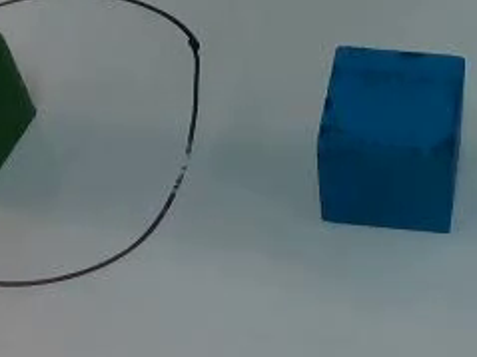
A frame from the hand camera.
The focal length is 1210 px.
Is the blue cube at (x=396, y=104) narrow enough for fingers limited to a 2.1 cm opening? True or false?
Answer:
false
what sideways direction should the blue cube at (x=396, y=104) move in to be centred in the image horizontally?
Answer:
left
